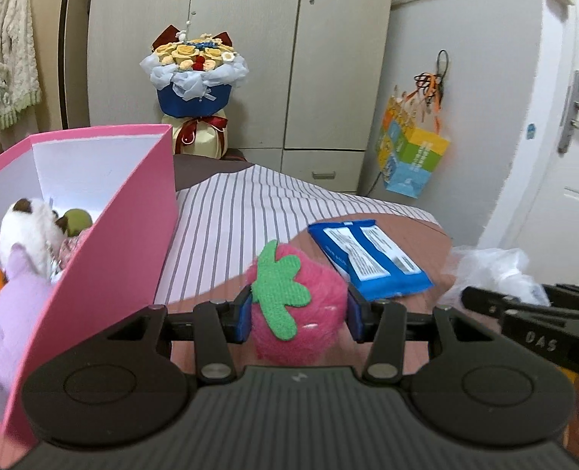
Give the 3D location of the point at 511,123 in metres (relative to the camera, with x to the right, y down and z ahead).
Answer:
(0.473, -0.233, 0.432)

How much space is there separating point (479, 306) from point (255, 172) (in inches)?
15.72

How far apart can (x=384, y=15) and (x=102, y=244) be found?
112.7cm

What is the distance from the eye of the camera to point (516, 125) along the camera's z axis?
41.8 cm

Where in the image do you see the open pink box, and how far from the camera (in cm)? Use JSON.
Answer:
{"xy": [115, 231], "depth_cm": 13.7}

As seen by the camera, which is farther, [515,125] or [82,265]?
[515,125]

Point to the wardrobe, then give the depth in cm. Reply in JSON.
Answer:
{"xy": [332, 83], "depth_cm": 90.4}

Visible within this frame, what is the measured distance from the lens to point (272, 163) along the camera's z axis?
1040 mm

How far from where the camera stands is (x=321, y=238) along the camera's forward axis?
298mm

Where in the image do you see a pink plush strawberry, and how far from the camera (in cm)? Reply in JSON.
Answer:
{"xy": [316, 323], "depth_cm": 12.5}

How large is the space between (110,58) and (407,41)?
1016 millimetres

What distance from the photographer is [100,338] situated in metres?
0.067

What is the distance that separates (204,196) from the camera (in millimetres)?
351

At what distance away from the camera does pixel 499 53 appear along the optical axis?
0.409 m

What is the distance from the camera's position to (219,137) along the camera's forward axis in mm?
730

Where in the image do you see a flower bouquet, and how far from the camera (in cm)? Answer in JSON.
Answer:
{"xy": [194, 87], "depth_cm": 56.0}

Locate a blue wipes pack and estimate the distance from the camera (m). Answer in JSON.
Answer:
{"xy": [366, 257], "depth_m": 0.254}

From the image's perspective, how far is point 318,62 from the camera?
2.769 feet

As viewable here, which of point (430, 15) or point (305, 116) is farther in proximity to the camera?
point (305, 116)

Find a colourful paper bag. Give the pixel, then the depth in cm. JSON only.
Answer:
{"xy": [411, 159], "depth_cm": 66.0}

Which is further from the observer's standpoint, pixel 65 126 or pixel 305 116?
pixel 305 116

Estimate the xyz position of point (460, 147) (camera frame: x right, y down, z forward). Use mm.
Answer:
(435, -219, 600)
